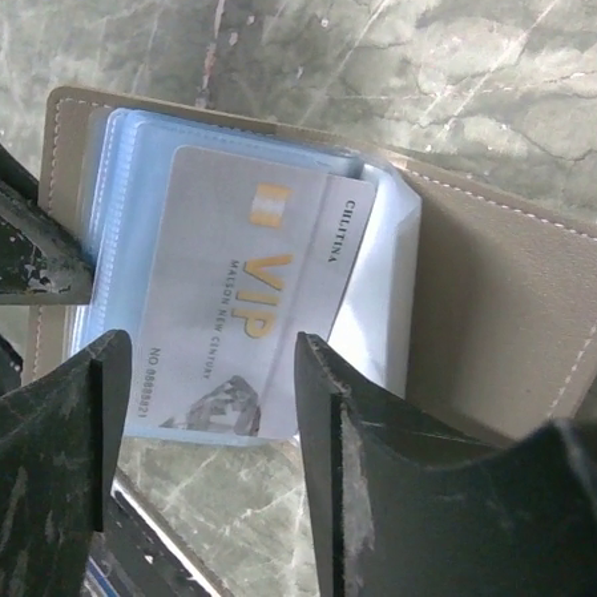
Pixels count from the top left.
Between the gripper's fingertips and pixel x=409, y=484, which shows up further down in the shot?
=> pixel x=409, y=484
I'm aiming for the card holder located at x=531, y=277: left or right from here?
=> right
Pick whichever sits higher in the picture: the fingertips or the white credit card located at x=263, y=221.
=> the white credit card located at x=263, y=221
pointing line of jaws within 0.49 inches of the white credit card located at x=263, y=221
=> no
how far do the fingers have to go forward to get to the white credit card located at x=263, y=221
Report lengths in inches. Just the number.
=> 0.9
